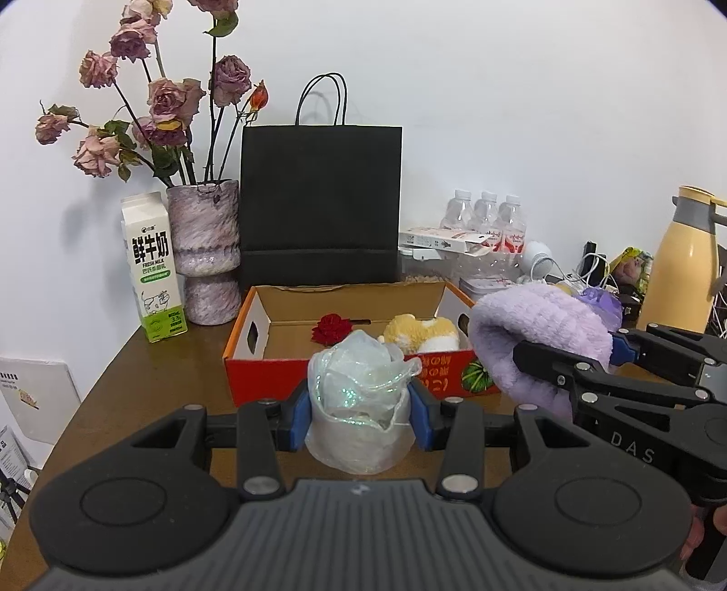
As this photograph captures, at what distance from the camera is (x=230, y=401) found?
0.366 m

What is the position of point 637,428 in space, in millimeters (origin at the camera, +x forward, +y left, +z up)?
(87, -101, -46)

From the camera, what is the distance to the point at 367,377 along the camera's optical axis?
5.10 inches

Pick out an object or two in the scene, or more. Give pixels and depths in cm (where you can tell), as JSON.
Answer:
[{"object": "yellow thermos", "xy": [681, 268]}, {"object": "yellow-and-white plush", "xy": [422, 334], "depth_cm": 43.7}, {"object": "black paper bag", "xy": [320, 204], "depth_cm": 51.0}, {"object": "clear iridescent plastic flower", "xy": [359, 400]}, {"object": "milk carton", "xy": [152, 268], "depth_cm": 44.8}, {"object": "red cardboard box", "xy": [274, 377], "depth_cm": 33.3}]

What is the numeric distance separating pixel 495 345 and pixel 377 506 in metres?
0.161

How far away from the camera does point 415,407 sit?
0.119 metres

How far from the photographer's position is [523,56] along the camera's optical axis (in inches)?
21.35

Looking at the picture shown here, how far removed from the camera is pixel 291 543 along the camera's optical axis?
4.4cm

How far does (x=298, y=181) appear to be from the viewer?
49.3 cm

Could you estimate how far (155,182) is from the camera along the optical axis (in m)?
0.537

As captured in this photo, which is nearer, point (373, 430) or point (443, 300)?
point (373, 430)

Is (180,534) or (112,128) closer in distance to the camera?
(180,534)

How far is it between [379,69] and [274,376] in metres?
0.565

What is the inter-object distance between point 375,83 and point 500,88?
10.83 inches

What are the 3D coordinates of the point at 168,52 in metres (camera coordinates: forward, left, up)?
(0.441, 0.373, 0.482)

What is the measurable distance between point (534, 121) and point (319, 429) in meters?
0.773

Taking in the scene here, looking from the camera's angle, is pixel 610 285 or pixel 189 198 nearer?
pixel 189 198

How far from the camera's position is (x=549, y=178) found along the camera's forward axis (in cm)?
66.0
